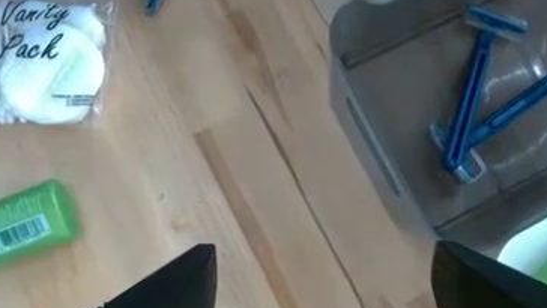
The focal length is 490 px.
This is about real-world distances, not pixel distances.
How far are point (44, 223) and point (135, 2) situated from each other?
0.508ft

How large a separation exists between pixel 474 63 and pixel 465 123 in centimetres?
4.5

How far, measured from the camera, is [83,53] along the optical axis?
0.307 m

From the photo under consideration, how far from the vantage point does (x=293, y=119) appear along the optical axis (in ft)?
1.043

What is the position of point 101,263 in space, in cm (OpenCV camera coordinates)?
(-10.5, 6.7, 29.8)

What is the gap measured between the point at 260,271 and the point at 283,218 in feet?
0.116

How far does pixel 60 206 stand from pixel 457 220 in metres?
0.239

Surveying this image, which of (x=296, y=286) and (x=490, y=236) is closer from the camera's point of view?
(x=490, y=236)

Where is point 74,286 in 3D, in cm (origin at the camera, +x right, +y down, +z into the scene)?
(-12.1, 8.0, 29.5)

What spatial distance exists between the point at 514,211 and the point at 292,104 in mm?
152

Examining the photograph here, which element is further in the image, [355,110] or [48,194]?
[48,194]

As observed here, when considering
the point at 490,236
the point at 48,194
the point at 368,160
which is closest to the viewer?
the point at 490,236

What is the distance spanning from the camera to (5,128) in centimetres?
31.5

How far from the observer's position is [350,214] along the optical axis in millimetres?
306

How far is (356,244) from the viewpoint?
302mm

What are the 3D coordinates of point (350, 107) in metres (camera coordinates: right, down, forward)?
(0.042, -0.025, 0.266)

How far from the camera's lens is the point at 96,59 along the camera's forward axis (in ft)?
1.014

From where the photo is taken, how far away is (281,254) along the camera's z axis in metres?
0.300

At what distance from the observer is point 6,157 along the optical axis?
1.022 ft

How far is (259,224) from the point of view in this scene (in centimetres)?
30.4

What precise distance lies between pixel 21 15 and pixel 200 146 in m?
0.136

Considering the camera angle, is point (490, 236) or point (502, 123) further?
point (502, 123)

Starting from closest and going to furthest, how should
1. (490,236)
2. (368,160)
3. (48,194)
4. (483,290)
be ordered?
(483,290) → (490,236) → (48,194) → (368,160)
